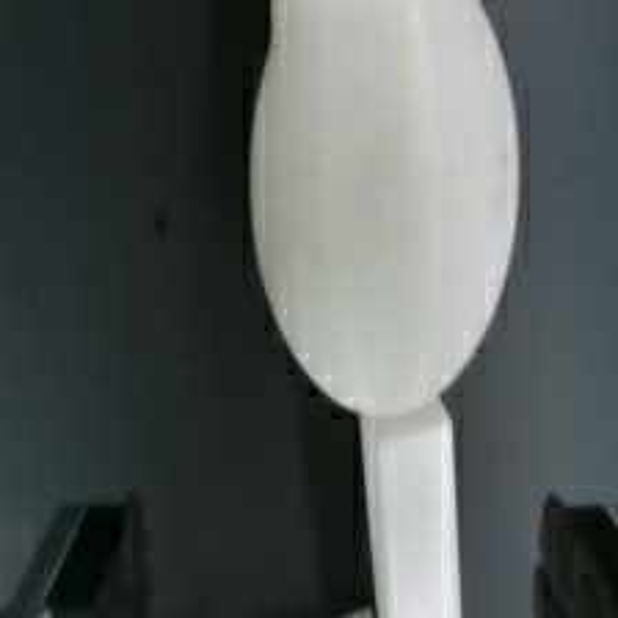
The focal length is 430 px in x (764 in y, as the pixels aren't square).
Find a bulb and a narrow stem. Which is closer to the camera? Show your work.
Bulb: pixel (373, 208), depth ≈ 8.8 cm
Narrow stem: pixel (415, 511), depth ≈ 11.9 cm
Depths: 8.8 < 11.9
Closer to the camera: bulb
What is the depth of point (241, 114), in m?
0.13
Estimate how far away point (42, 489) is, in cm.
14.0
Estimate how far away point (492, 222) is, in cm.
9.0
